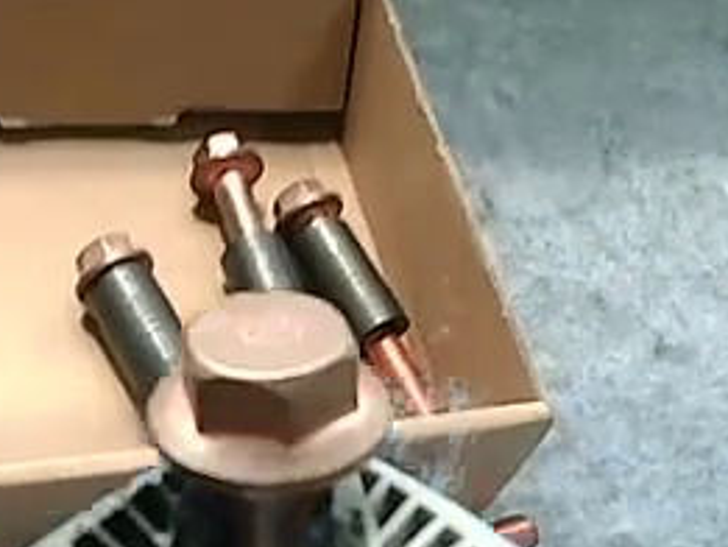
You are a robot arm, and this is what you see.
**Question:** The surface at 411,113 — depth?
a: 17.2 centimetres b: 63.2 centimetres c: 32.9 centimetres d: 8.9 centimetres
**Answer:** c

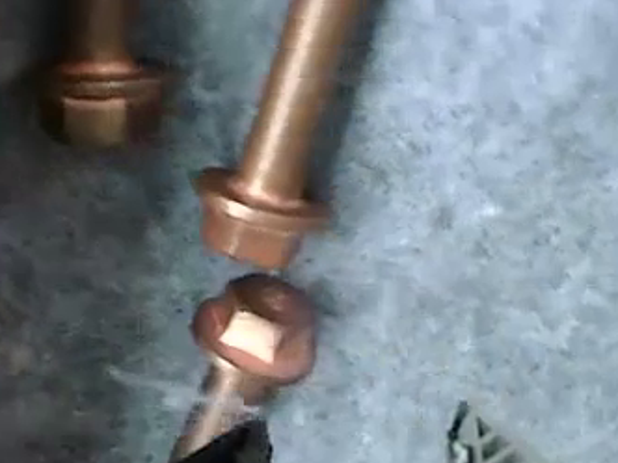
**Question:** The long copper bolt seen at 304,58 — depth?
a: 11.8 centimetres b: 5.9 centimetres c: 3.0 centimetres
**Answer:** a

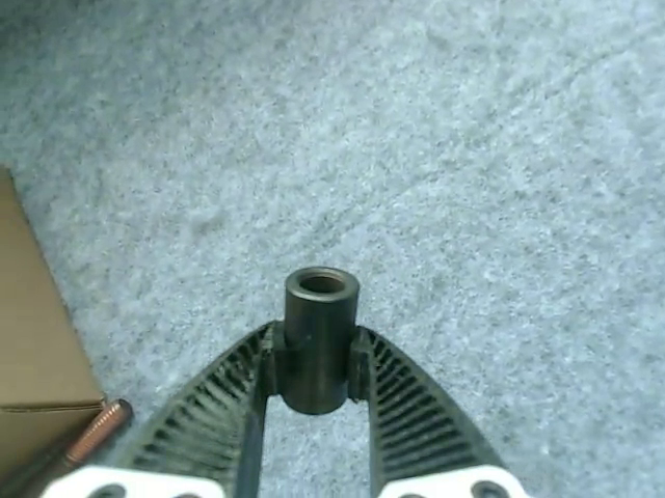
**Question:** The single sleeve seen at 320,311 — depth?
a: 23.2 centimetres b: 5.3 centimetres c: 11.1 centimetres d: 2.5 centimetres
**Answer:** c

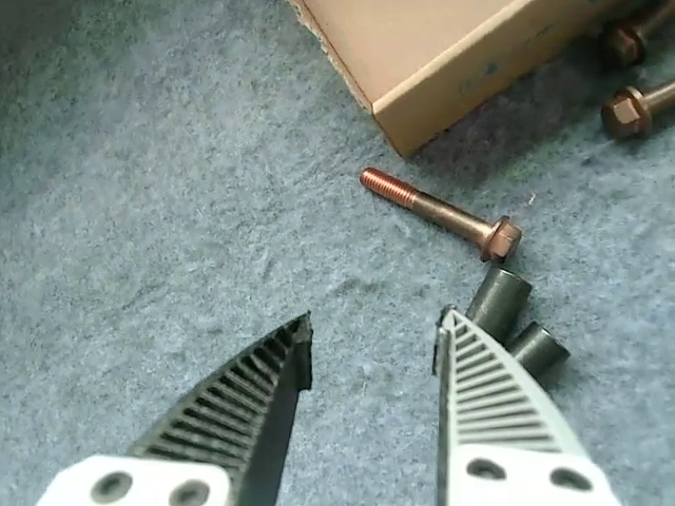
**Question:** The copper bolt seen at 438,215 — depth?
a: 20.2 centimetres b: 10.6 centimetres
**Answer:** a

